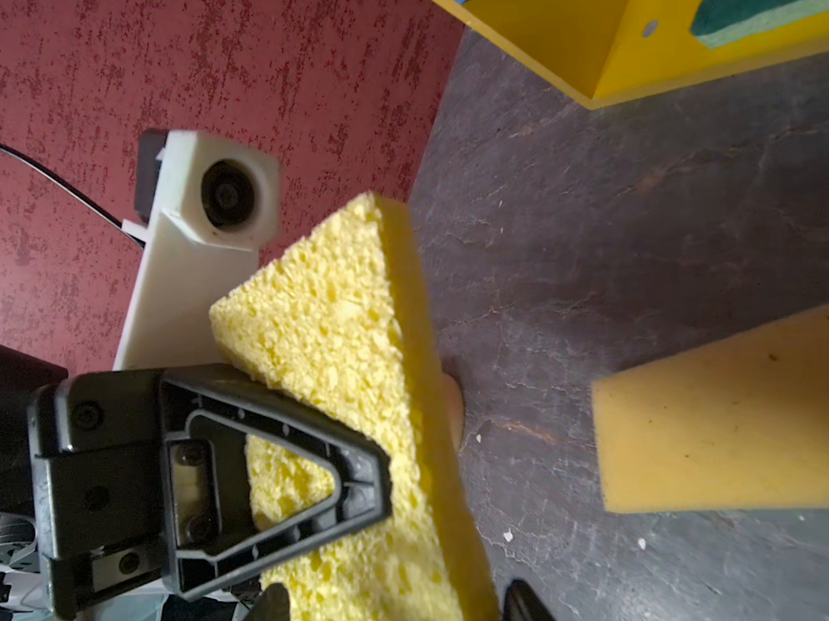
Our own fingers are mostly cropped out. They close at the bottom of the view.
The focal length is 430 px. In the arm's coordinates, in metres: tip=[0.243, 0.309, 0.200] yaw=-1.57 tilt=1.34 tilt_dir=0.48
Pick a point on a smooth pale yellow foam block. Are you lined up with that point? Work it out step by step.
Smooth pale yellow foam block: at (770, 419)
Where the gripper would land if lowered straight down: (401, 606)
Offset right in the image ≈ 0.027 m
Offset up in the image ≈ 0.066 m
Image right, in the arm's axes = (cos(yaw), sin(yaw)) = (cos(-1.57), sin(-1.57)) = (0.001, -1.000)
Image up, in the arm's axes = (-sin(yaw), cos(yaw)) = (1.000, 0.001)
Move = offset right × image right + offset up × image up = 0.027 × (0.001, -1.000) + 0.066 × (1.000, 0.001) = (0.066, -0.027) m
Target = tip + move = (0.243, 0.309) + (0.066, -0.027) = (0.309, 0.282) m
Distance to move = √(0.066² + (-0.027)²) = 0.071 m
Lined up (within 0.02 m)? 0.071 ≥ 0.02, so no
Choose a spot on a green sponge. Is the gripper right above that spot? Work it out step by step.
Green sponge: at (736, 21)
Where the gripper would land if lowered straight down: (401, 606)
Offset right in the image ≈ 0.096 m
Offset up in the image ≈ 0.241 m
Image right, in the arm's axes = (cos(yaw), sin(yaw)) = (cos(-1.57), sin(-1.57)) = (0.001, -1.000)
Image up, in the arm's axes = (-sin(yaw), cos(yaw)) = (1.000, 0.001)
Move = offset right × image right + offset up × image up = 0.096 × (0.001, -1.000) + 0.241 × (1.000, 0.001) = (0.241, -0.096) m
Target = tip + move = (0.243, 0.309) + (0.241, -0.096) = (0.484, 0.213) m
Distance to move = √(0.241² + (-0.096)²) = 0.259 m
Lined up (within 0.02 m)? 0.259 ≥ 0.02, so no
